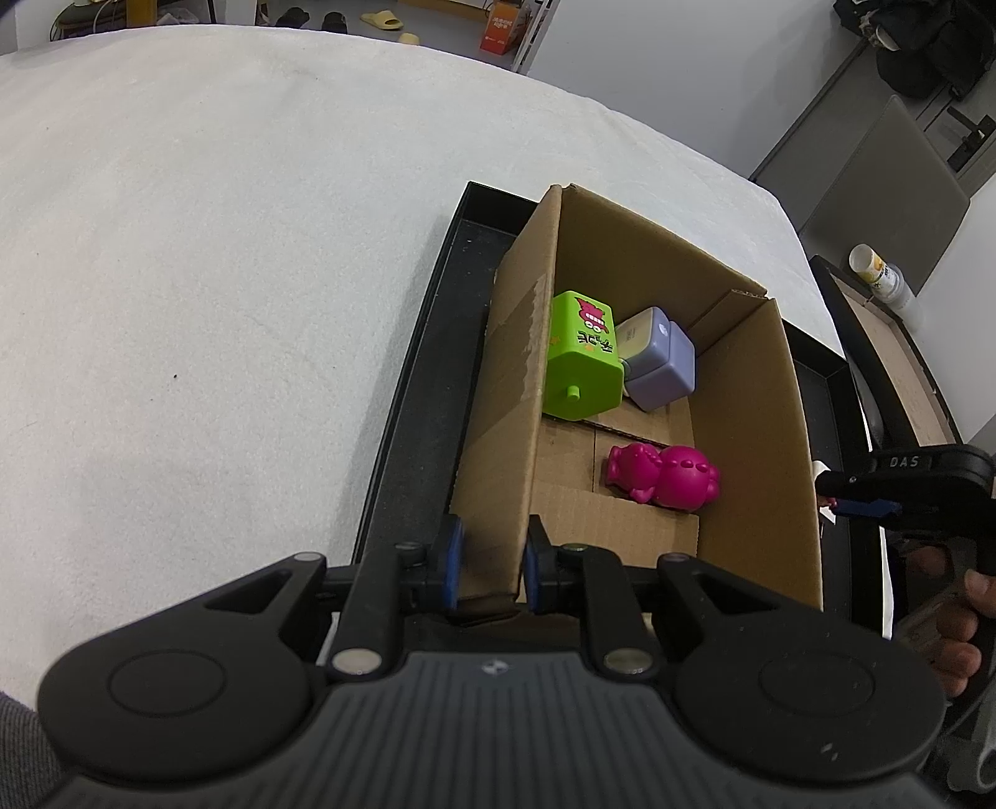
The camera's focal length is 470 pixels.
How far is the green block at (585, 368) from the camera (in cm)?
23.7
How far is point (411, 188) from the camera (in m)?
0.31
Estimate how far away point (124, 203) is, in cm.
22.5
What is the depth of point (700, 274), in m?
0.23
